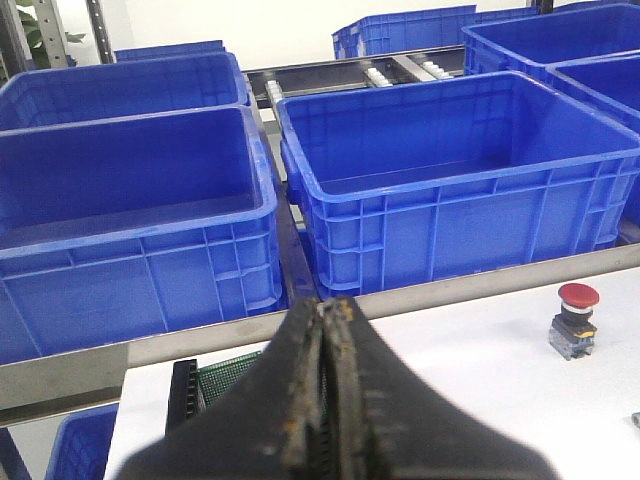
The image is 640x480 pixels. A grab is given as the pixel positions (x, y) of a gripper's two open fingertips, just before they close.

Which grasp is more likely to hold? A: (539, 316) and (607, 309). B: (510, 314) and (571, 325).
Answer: A

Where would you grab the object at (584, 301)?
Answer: [[544, 310], [606, 323]]

